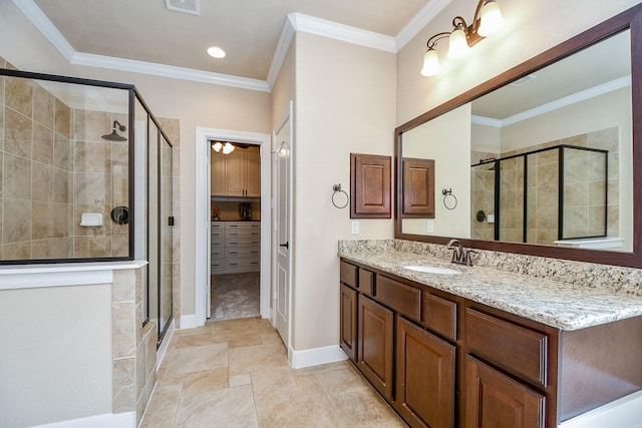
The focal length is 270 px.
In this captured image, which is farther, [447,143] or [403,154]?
[403,154]

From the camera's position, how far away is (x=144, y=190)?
2107mm

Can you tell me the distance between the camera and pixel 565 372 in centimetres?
85

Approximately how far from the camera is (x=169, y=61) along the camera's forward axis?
2.86 m

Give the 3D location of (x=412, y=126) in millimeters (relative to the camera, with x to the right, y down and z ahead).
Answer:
(767, -729, 2297)

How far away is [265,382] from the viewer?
2039 mm

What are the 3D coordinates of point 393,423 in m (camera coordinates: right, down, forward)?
(0.43, 1.25, 1.64)

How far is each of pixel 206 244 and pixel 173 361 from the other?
1.21 m

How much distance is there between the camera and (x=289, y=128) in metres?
2.40

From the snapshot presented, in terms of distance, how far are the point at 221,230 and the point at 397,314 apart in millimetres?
4867

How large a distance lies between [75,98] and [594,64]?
349cm

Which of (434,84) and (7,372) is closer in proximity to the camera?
(7,372)

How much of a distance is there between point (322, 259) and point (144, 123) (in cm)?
177

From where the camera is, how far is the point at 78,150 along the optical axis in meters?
2.53

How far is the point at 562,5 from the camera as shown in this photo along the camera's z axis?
4.32ft

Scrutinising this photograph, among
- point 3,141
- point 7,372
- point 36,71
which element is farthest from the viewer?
point 36,71

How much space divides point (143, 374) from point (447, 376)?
1.80 metres

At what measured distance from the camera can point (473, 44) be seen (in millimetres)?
1743

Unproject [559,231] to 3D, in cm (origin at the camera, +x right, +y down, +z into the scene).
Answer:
(115, 8, 133)

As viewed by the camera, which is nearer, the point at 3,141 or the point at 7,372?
the point at 7,372

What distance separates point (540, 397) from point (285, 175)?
2.21m

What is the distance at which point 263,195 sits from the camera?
11.0 ft

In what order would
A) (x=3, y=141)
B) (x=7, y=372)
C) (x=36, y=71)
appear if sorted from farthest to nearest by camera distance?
(x=36, y=71), (x=3, y=141), (x=7, y=372)
